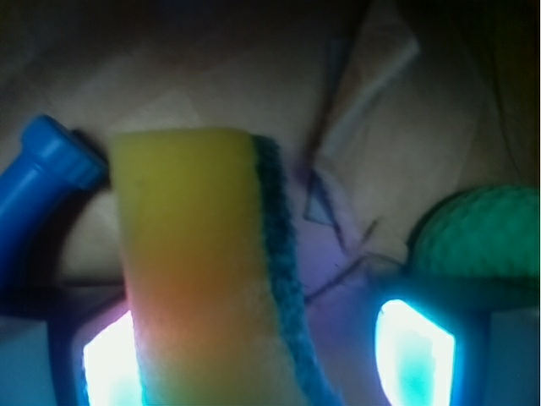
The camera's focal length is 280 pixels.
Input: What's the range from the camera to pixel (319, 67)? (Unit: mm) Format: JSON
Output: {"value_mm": 77}
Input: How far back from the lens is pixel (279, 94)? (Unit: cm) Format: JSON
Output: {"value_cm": 7.7}
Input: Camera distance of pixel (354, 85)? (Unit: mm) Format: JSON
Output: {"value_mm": 74}
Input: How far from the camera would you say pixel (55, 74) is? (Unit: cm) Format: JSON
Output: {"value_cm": 7.2}
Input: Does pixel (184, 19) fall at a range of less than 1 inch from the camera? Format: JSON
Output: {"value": false}
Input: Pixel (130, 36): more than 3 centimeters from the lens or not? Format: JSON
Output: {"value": true}
